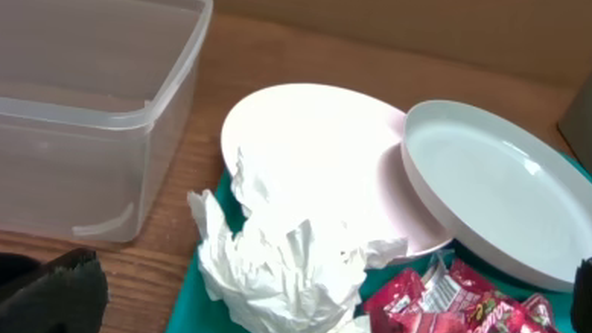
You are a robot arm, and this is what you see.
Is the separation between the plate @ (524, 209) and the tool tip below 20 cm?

No.

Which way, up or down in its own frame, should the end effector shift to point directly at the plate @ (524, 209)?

Down.

